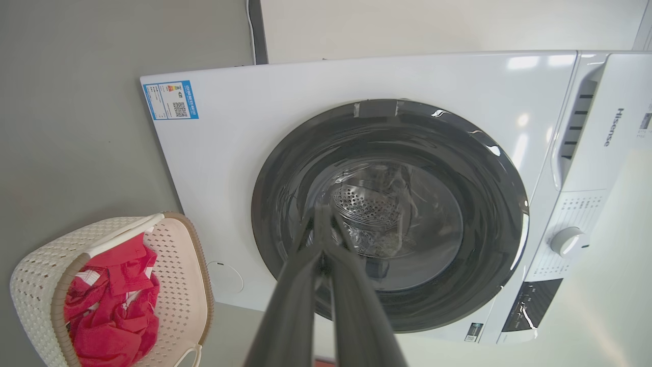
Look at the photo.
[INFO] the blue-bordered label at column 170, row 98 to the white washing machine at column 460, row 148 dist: 0.518 meters
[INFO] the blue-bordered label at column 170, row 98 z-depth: 0.453 meters
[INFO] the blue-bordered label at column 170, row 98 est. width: 0.065 meters
